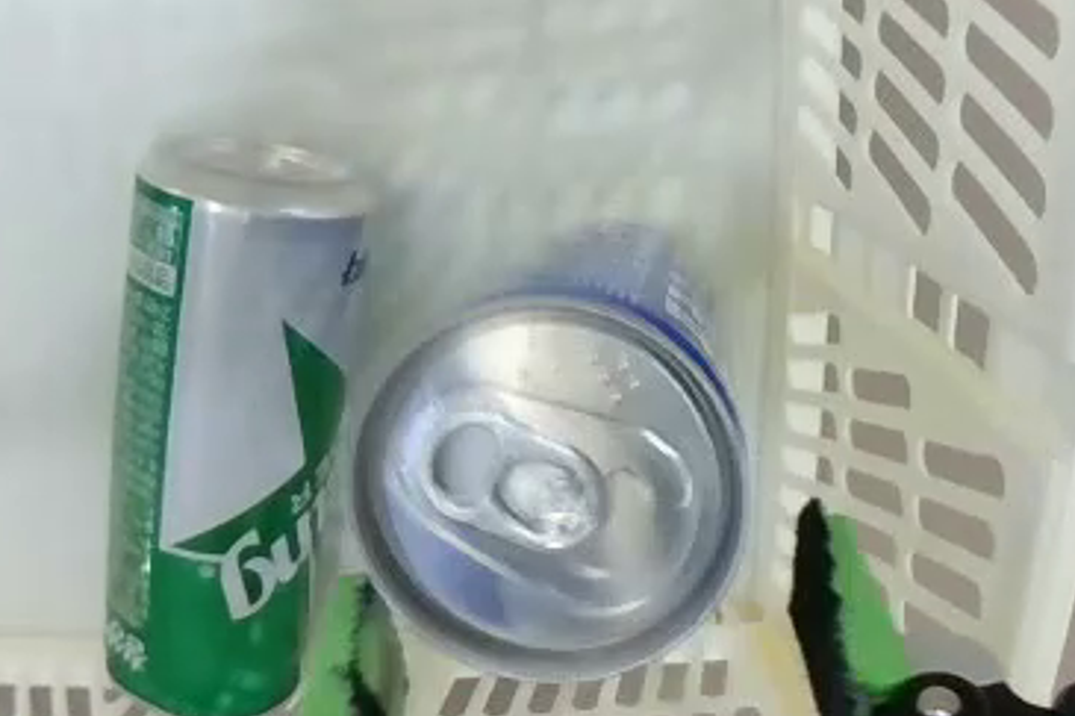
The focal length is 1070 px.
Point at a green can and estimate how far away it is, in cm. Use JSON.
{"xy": [219, 449], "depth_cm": 21.7}
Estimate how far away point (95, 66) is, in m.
0.236
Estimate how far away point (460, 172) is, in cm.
25.2
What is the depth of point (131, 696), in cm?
24.2
